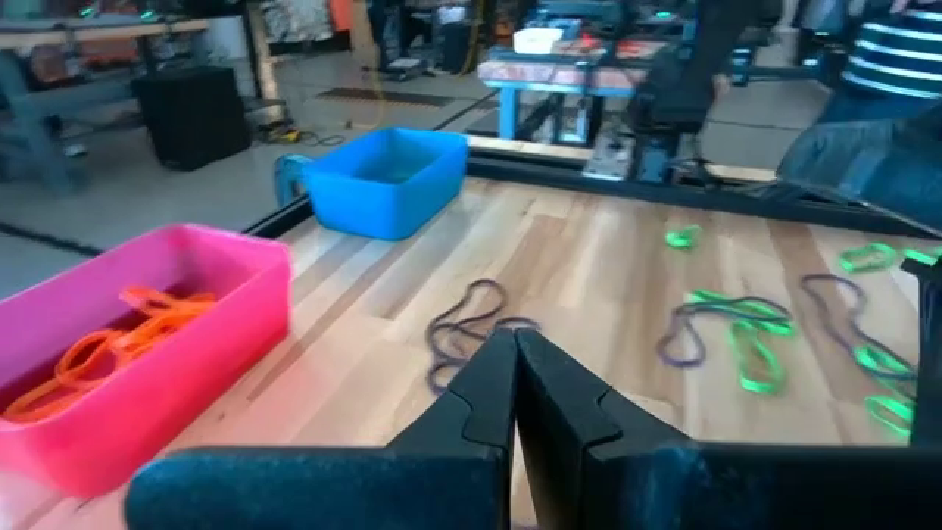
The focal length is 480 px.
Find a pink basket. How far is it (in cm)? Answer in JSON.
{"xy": [80, 449], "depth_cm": 23.0}
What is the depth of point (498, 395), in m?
0.07
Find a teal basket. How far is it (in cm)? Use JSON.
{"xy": [414, 178], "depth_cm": 48.2}
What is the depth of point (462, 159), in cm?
59.5
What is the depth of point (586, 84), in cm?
154.4
